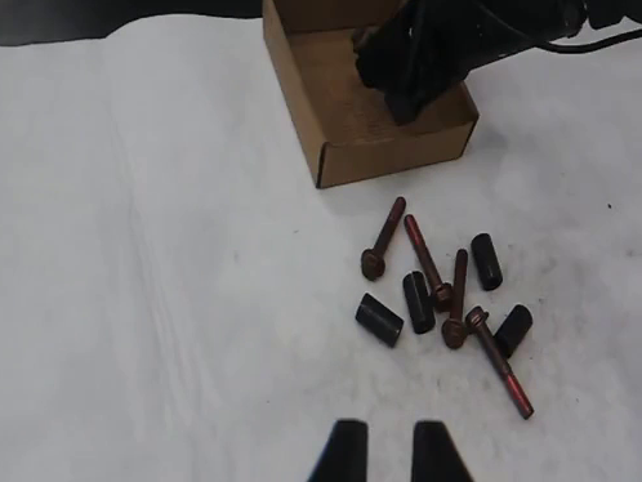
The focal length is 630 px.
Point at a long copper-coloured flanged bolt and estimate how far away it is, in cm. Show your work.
Location: (477, 318)
Opposite edges: (473, 310), (527, 419)
Apparent size = sqrt((527 - 473)**2 + (419 - 310)**2) = 122 px
Actual size ~ 7.5 cm
Depth = focal length * actual size / apparent size = 630 * 7.5 / 122 = 38.7 cm
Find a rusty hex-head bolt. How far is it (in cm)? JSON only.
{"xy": [374, 267], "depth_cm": 41.0}
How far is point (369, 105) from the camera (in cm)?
50.1
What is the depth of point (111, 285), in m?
0.385
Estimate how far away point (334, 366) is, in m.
0.386
